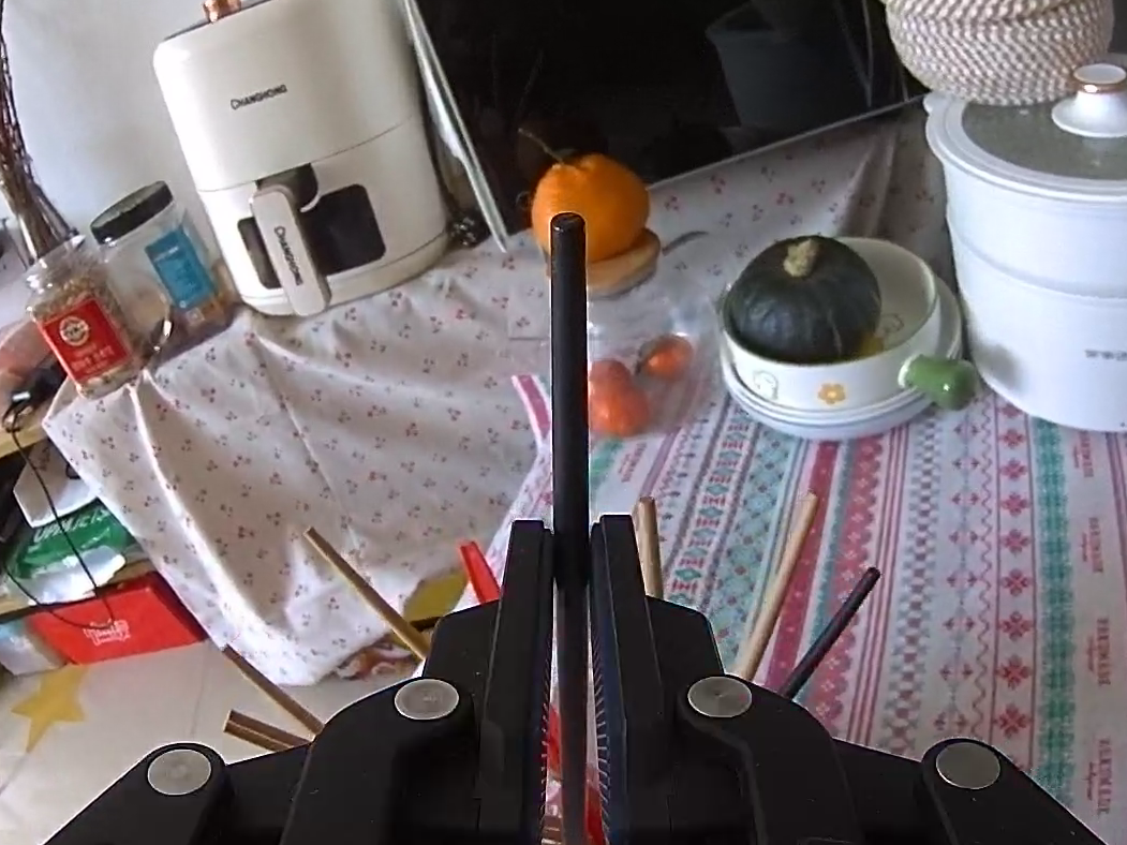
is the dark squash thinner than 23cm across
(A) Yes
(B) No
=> A
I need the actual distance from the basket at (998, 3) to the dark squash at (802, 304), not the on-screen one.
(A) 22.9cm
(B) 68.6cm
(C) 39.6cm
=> A
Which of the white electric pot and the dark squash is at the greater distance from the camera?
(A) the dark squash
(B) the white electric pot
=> A
